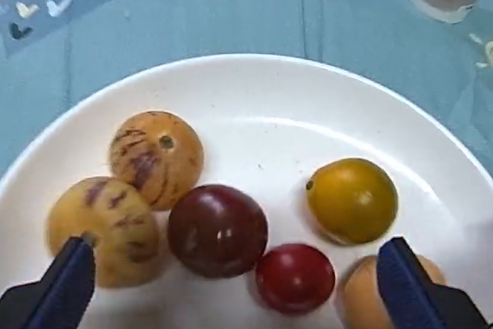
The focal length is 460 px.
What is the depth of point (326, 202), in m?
0.189
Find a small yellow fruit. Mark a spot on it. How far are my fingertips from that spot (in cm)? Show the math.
Where the fingertips would meet: pixel (232, 240), depth ≈ 13.1 cm
Small yellow fruit: pixel (104, 212), depth ≈ 16.4 cm
Forward = object depth - fingertip depth = 16.4 - 13.1 = 3.3 cm
Right of the fingertips ≈ -4.8 cm
Down from the fingertips ≈ -0.1 cm
Total distance = √(forward² + right² + down²) = √(3.3² + (-4.8)² + (-0.1)²) = 5.8 cm
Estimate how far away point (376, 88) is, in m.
0.227
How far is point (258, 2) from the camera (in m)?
0.294
